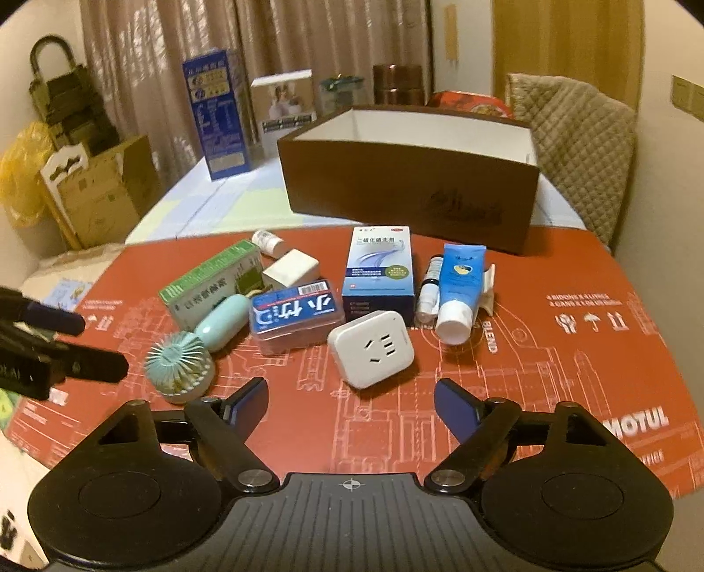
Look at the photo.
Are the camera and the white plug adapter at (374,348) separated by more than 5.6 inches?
Yes.
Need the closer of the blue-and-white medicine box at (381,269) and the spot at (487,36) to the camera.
The blue-and-white medicine box at (381,269), by the look of it.
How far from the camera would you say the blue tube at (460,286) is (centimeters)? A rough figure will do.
Its depth is about 28 centimeters.
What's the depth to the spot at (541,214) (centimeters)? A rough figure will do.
I'd estimate 44 centimeters.
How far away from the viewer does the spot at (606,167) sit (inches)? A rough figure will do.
The spot at (606,167) sits about 26 inches away.
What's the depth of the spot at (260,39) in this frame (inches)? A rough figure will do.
44 inches.
